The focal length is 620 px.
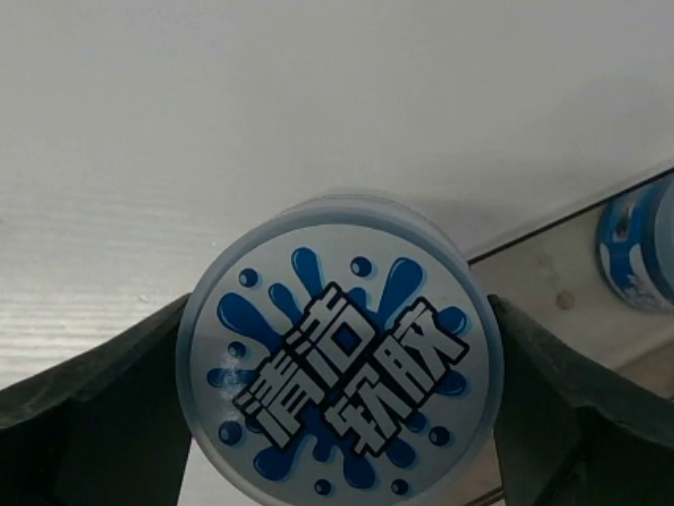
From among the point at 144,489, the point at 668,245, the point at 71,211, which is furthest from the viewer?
the point at 71,211

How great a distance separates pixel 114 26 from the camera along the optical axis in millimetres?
275

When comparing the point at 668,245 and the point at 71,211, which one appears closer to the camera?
the point at 668,245

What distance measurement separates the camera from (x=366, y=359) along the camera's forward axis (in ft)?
0.389

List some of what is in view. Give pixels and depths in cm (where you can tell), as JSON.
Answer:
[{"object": "round blue-and-white tape roll", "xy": [340, 359], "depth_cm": 11.9}, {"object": "clear brown-tinted bins", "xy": [560, 307]}]

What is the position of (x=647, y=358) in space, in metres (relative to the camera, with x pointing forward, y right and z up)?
(0.284, 0.145, -0.049)

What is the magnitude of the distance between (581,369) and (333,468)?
52 mm

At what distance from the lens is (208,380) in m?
0.121

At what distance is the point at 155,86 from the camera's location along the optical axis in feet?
0.902

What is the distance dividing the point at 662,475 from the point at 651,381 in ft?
0.850

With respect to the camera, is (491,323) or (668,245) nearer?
(491,323)

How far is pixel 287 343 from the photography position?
0.392 ft

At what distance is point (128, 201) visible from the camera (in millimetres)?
272

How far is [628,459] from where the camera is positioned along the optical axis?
0.063m

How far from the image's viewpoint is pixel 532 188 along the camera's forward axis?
11.19 inches

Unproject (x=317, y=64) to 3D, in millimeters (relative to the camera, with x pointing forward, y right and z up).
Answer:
(280, -9, 86)

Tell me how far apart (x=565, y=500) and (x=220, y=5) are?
0.257m
